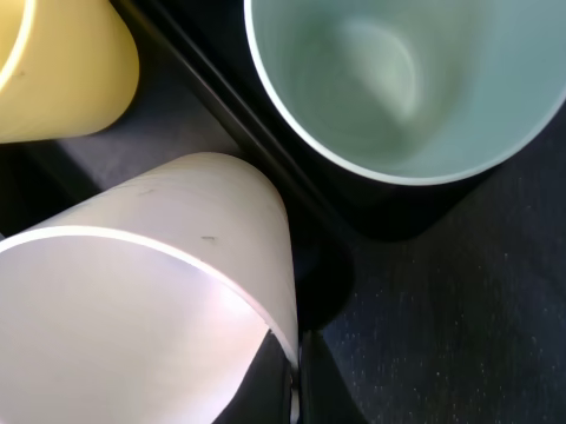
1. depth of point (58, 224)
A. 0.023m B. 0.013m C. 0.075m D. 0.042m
C. 0.075m
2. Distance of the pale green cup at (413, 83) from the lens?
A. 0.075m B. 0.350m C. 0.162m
C. 0.162m
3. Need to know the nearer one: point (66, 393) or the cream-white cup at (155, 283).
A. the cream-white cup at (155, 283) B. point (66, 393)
B. point (66, 393)
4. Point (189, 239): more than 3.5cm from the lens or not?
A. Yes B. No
A. Yes
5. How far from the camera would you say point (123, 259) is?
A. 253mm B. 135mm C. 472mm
B. 135mm
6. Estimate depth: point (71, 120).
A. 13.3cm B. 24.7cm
A. 13.3cm
